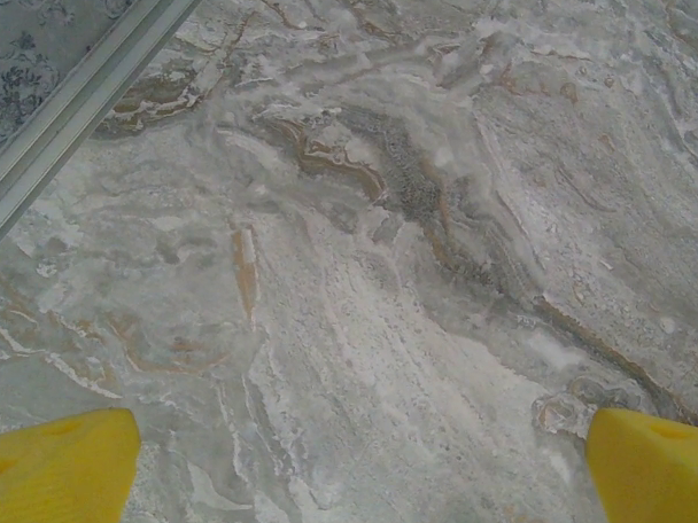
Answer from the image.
Tell me if the point at (293, 505) is nearer to the camera than 50 cm.
yes
How far apart are the point at (353, 122) and the point at (282, 345) in real space, point to point?
about 14.2 cm
Not the pixel distance, the real one: how far is the point at (413, 309) from the point at (592, 256)?
about 12.4 cm
Please report the distance between the lens and the point at (413, 309).
about 25.9 cm
How distant is the point at (644, 210) from the point at (203, 102)?
about 29.2 cm
How far back from the lens is the point at (353, 122)?
about 28.0 cm
Compare the point at (282, 345) with the point at (592, 256): which one is closer to the camera?
the point at (282, 345)
Could you estimate how far the point at (644, 210) is from the camera?
about 29.6 cm
